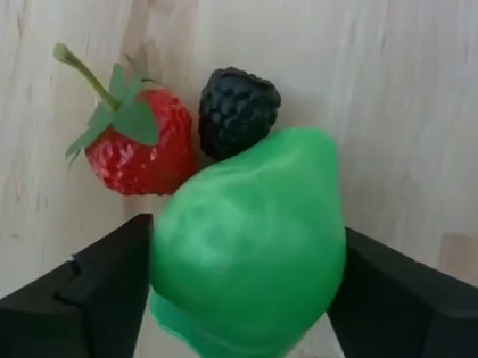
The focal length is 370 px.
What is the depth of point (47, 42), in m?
0.121
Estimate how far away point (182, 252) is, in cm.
8.1
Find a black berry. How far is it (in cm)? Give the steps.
Pixel: (237, 108)
Endpoints: (199, 106), (270, 130)
Span in pixels = √((270 - 199)² + (130 - 106)²) = 75 px
True span ≈ 2.1 cm
Distance from the camera = focal length · true span / span in pixels = 370 · 2.1 / 75 = 10.4 cm
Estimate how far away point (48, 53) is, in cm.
12.1
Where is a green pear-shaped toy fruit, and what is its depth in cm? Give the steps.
Pixel: (246, 241)
Endpoints: (153, 247), (345, 247)
Span in pixels = 345 - 153 = 192 px
True span ≈ 4.4 cm
Distance from the camera = focal length · true span / span in pixels = 370 · 4.4 / 192 = 8.5 cm
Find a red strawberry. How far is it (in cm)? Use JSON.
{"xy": [133, 152], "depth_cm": 10.1}
